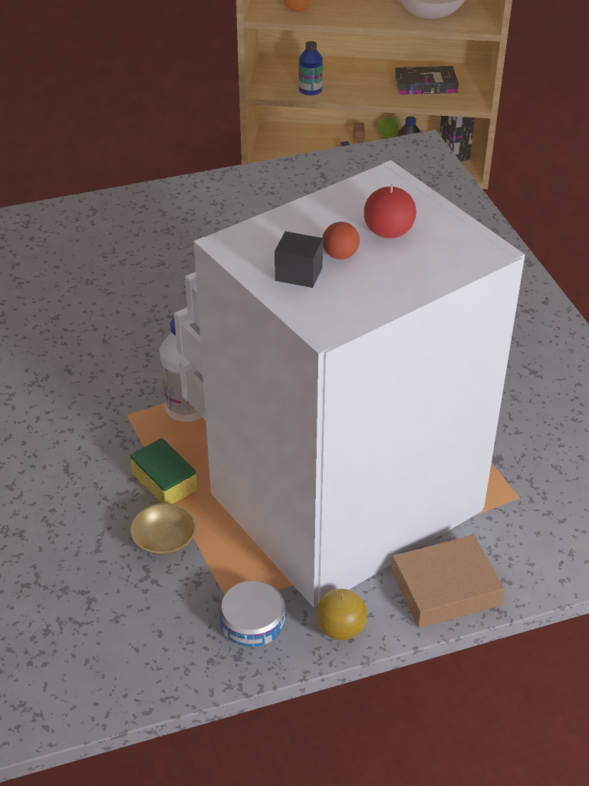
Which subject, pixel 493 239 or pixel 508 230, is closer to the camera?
pixel 493 239

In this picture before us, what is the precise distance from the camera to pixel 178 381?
1.795 metres

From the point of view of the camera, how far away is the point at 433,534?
1.674 metres

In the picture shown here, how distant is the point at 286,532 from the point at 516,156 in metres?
2.248

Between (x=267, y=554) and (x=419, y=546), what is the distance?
20.8 centimetres

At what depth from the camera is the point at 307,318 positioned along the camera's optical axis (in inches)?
52.65

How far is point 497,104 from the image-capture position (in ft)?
10.614

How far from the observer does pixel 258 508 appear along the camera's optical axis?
1617 mm

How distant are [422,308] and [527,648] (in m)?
1.143

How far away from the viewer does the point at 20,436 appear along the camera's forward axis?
1828 mm

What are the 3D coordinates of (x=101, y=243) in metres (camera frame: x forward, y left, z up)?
(2.182, 0.346, 0.267)

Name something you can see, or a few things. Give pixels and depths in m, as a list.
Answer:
- box (447, 581): 1.585 m
- block (298, 259): 1.355 m

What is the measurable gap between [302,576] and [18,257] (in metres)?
0.893

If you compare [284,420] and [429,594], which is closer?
[284,420]

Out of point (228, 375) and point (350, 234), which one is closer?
point (350, 234)

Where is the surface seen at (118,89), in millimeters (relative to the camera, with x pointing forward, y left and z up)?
(3820, 552, 952)

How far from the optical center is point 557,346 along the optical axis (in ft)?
6.491

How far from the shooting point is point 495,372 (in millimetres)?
1526
